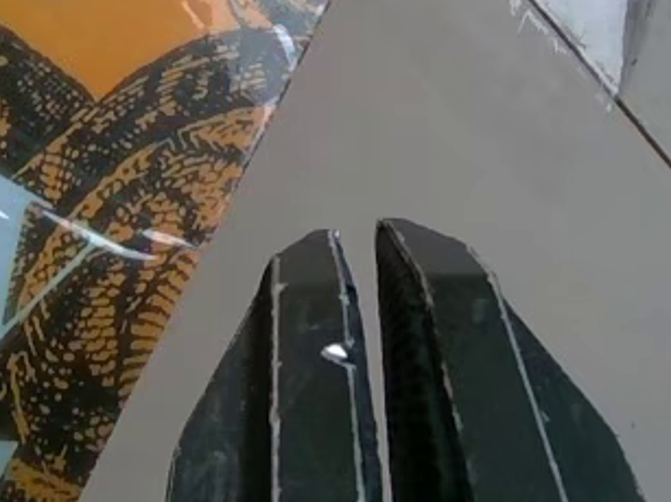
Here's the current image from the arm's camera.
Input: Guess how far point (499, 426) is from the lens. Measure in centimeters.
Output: 6.8 cm.
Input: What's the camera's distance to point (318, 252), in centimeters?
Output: 8.6 cm.
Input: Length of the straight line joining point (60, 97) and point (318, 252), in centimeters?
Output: 4.2 cm.
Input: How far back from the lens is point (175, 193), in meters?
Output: 0.110 m.
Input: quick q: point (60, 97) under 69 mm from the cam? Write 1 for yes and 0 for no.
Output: 0
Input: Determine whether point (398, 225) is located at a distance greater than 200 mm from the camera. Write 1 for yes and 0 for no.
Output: 0
